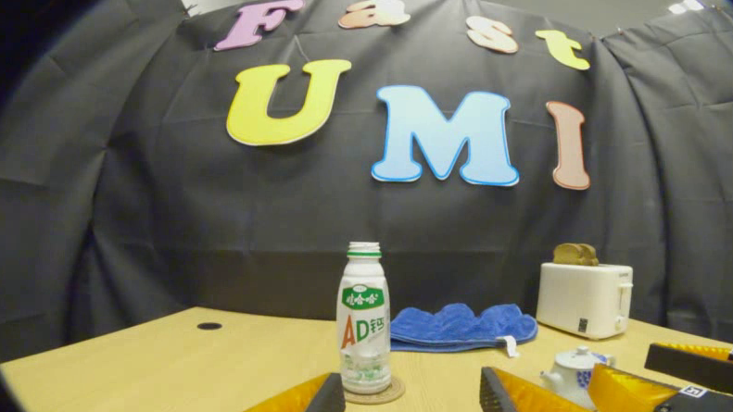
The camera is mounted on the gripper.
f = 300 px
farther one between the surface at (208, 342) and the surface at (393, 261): the surface at (393, 261)
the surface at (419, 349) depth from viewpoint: 44 centimetres
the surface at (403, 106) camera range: 77 centimetres
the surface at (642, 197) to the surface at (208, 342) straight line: 125 centimetres
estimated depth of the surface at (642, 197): 65 centimetres
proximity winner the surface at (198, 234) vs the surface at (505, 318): the surface at (505, 318)
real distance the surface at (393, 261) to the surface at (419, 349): 26 centimetres
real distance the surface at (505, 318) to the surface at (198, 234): 77 centimetres
